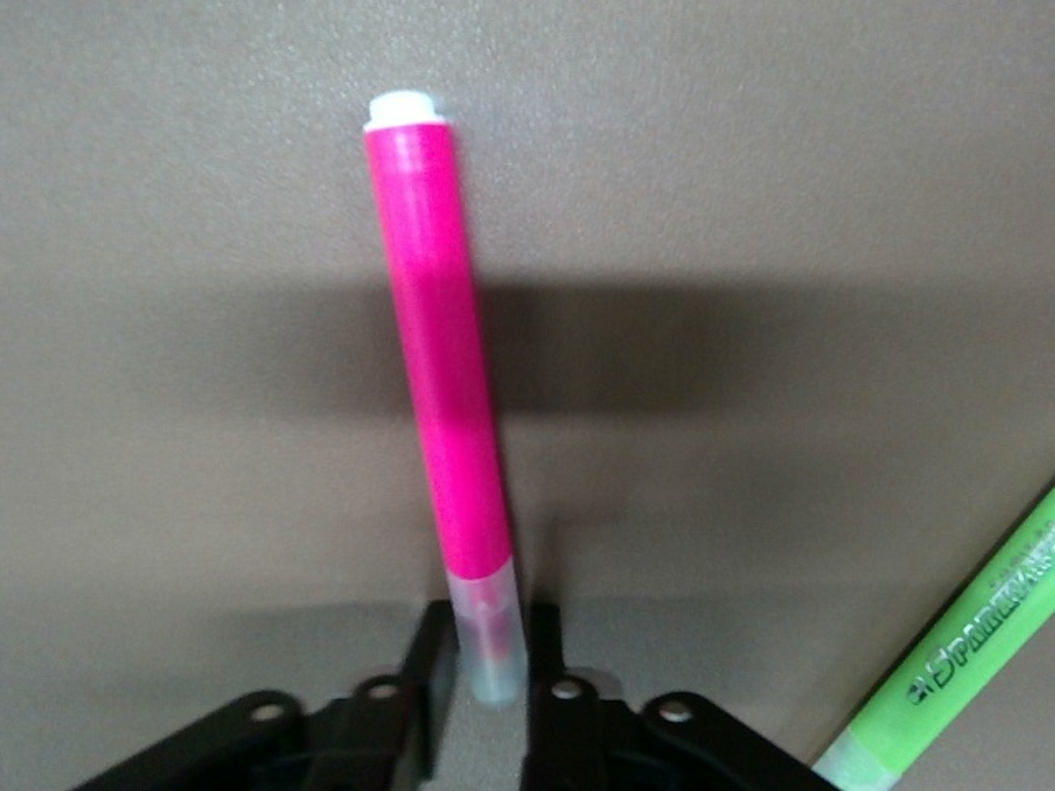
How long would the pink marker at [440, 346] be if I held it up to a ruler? Roughly 13.5 cm.
